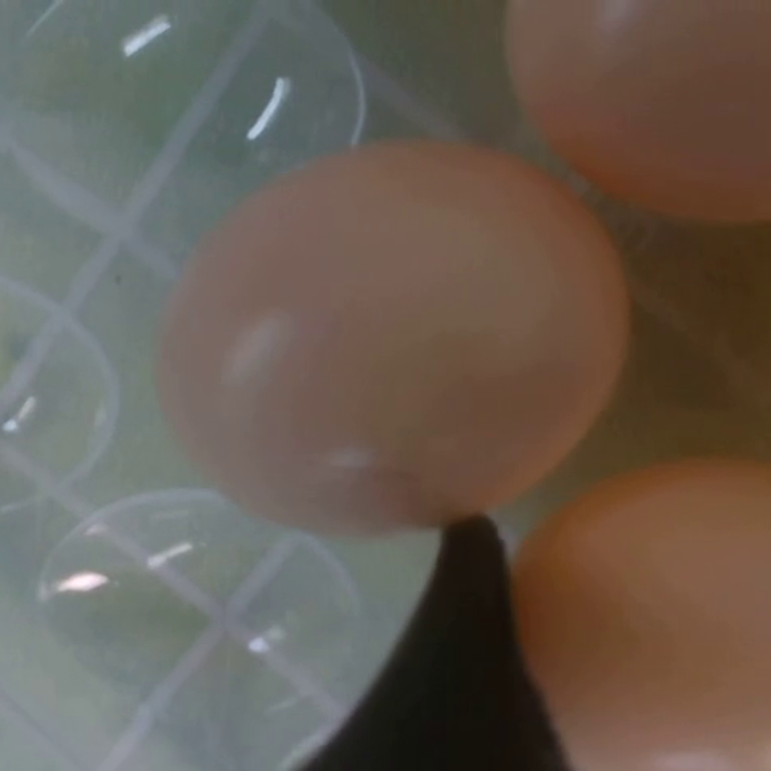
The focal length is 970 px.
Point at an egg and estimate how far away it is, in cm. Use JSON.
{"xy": [397, 333], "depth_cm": 10.2}
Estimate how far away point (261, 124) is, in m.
0.14
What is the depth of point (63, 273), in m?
0.15
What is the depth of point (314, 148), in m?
0.14
